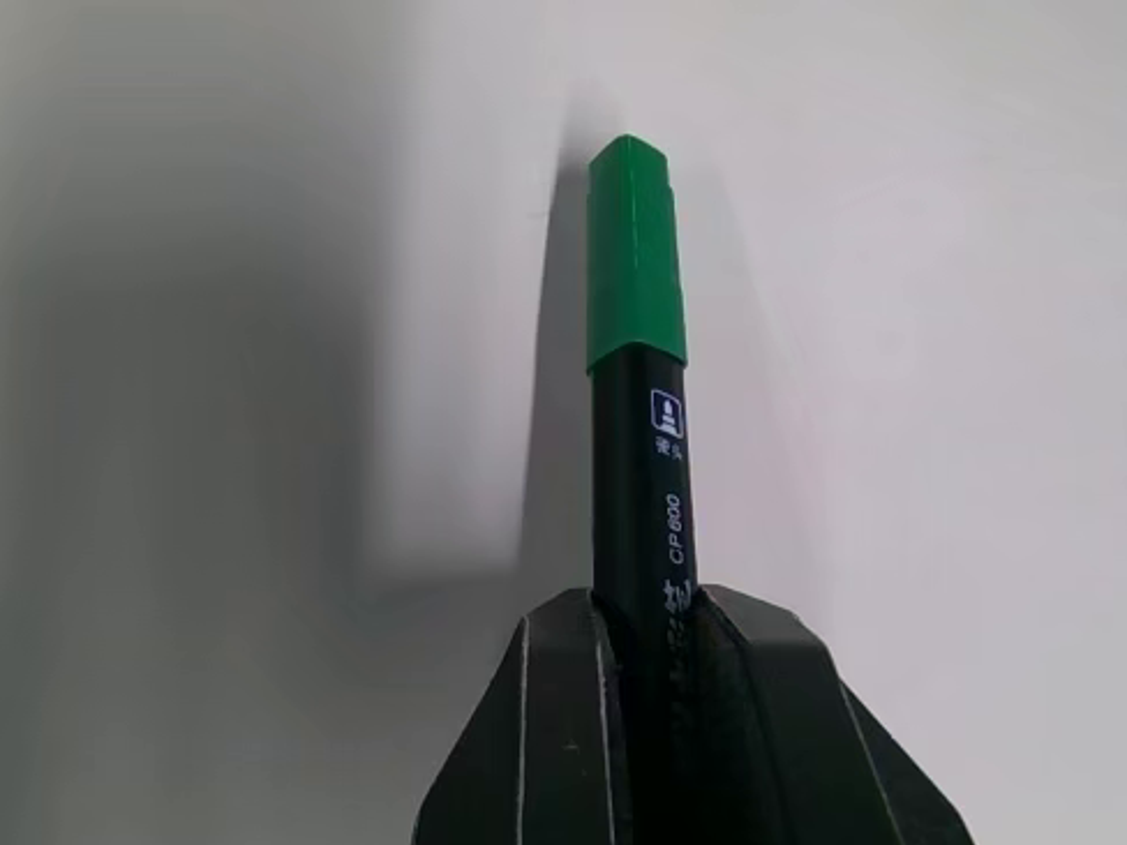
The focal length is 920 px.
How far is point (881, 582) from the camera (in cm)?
12.6
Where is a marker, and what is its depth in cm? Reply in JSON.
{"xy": [657, 578], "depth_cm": 9.1}
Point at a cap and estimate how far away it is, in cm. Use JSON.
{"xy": [633, 252], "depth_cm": 10.7}
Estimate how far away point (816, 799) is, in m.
0.061
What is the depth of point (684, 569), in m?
0.093
